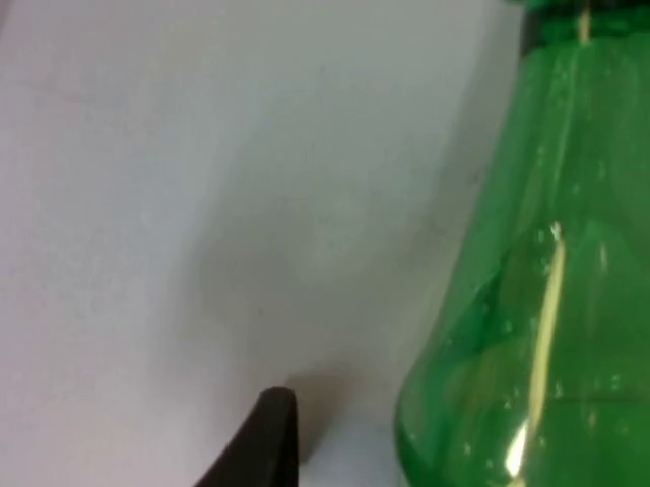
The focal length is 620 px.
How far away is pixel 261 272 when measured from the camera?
120mm

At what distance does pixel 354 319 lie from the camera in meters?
0.121

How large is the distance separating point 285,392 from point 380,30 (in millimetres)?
68

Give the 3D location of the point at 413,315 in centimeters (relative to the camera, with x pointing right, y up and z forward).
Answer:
(1.8, -1.1, 12.1)

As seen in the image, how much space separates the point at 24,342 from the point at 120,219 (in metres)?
0.032

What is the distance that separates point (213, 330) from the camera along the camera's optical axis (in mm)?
122

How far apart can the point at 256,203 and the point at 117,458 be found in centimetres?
6.0

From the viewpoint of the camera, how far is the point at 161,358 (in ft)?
0.405

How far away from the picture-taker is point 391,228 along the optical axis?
0.387 ft

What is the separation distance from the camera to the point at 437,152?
0.115m

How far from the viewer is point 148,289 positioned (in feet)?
0.396

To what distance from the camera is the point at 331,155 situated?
11.5 centimetres

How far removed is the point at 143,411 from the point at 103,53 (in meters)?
0.069

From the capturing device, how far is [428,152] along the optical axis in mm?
115

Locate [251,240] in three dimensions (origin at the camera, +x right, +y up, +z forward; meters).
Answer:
(-0.014, 0.004, 0.119)

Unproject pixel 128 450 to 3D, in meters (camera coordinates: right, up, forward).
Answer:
(-0.040, -0.039, 0.127)

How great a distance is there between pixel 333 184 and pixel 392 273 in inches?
0.81

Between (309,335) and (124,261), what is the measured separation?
0.126ft
